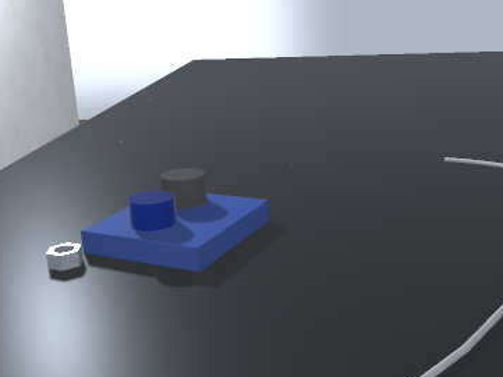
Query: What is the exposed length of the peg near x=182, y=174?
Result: 2 cm
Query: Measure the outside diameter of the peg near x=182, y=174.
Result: 3 cm
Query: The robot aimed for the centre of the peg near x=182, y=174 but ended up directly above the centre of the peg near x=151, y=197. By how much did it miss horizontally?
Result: 5 cm
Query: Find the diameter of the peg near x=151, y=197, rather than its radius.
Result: 3 cm
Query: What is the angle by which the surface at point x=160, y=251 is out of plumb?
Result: 1°
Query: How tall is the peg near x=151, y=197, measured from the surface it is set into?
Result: 2 cm
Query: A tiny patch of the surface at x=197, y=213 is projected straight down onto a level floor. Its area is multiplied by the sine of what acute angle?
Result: 88°
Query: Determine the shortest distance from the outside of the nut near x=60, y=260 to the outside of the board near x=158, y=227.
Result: 1 cm
